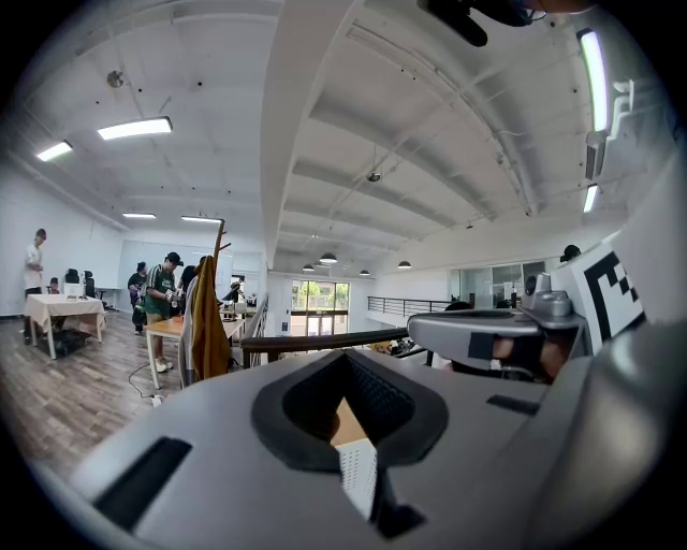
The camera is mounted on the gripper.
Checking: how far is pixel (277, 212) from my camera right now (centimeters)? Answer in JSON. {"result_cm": 166.3}
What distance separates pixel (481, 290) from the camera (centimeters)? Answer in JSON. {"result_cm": 465.0}
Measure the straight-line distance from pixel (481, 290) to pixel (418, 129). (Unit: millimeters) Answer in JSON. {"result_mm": 5492}
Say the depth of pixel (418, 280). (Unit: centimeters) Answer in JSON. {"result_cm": 607.2}
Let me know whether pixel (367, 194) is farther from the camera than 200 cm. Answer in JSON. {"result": true}
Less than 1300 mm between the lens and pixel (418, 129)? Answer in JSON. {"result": false}
